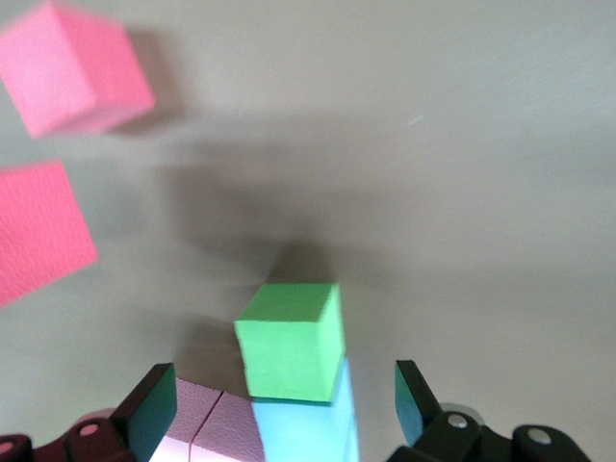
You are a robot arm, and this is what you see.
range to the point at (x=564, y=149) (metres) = 0.23
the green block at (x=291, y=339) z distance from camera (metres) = 0.24
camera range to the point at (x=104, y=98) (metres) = 0.23
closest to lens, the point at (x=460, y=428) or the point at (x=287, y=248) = point at (x=460, y=428)
